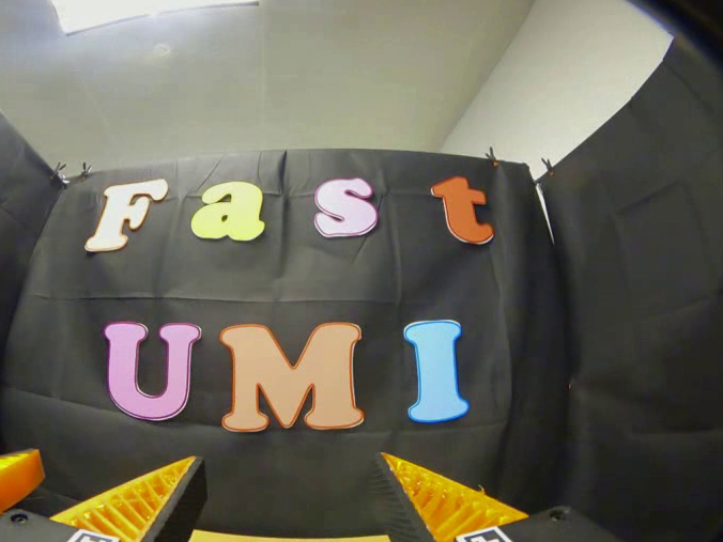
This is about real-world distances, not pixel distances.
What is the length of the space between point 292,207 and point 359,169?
30.3 cm

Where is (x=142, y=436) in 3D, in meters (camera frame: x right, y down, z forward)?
(-0.550, 0.473, 0.678)

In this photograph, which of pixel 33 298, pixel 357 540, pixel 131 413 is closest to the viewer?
pixel 357 540

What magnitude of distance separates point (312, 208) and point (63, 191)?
1.00 metres

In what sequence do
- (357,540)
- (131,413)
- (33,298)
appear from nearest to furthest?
1. (357,540)
2. (131,413)
3. (33,298)

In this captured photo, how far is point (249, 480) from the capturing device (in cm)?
67.6

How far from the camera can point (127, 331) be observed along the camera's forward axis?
0.80 meters

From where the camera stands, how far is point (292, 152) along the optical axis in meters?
1.22

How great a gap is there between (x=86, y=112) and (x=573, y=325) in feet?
9.68

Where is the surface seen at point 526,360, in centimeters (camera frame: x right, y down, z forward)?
(49.3, 26.3, 91.6)

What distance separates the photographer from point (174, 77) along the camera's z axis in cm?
167.5

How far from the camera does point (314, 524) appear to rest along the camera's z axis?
64.6cm

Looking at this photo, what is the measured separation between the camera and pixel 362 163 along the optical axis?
122.0 centimetres

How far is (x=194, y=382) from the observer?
0.77 metres

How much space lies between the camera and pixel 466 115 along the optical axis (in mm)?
2313

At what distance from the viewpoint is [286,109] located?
7.134ft

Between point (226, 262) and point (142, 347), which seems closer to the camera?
point (142, 347)

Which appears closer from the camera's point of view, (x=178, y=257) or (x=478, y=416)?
(x=478, y=416)

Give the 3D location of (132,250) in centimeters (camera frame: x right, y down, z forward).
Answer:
(-69.2, -10.1, 92.1)

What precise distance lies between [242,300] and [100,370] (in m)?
0.48

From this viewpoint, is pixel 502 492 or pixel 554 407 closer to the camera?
pixel 502 492

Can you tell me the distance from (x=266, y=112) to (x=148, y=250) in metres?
1.72

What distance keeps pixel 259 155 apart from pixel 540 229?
41.05 inches
